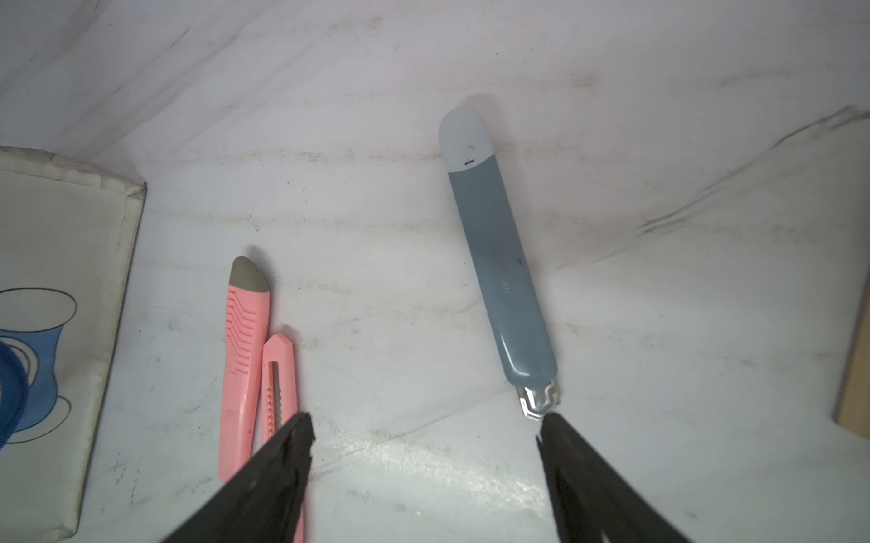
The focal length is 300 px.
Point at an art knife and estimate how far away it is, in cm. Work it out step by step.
Pixel: (501, 263)
Opposite edges: (474, 269), (524, 255)
Size in the image = sqrt((524 - 474)^2 + (269 - 255)^2) = 52 px
True size: about 2.7 cm
Depth = focal length * true size / size in the image = 300 * 2.7 / 52 = 15.6 cm
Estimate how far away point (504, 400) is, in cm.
17.4
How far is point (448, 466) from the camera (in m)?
0.18
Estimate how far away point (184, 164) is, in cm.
25.2
